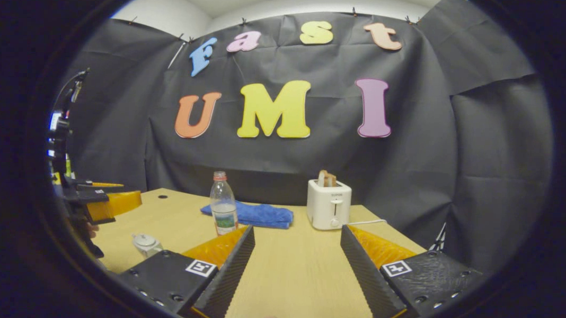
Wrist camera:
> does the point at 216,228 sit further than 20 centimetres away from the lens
Yep
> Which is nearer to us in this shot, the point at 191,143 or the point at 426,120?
The point at 426,120
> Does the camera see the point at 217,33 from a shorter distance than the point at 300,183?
Nope
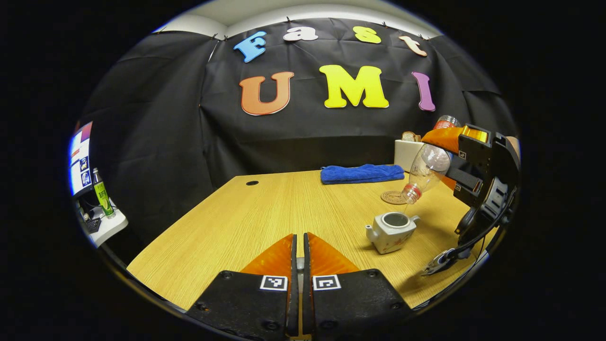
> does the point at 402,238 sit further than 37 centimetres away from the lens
Nope
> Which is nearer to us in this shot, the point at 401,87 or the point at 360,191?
The point at 360,191
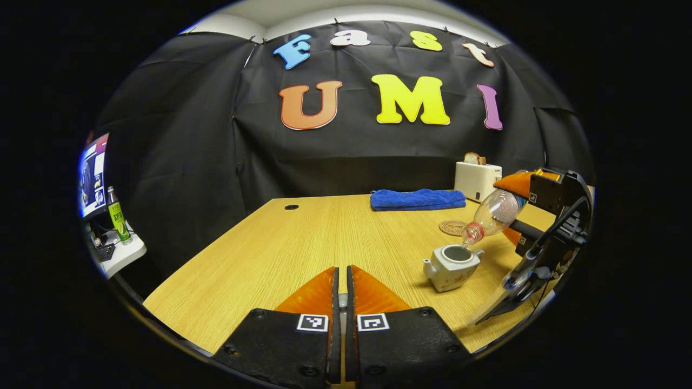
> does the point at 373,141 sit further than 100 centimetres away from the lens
Nope
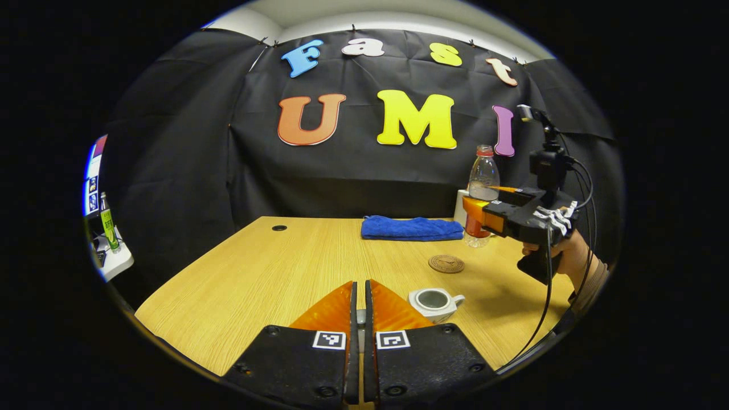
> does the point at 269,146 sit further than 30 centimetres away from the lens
Yep
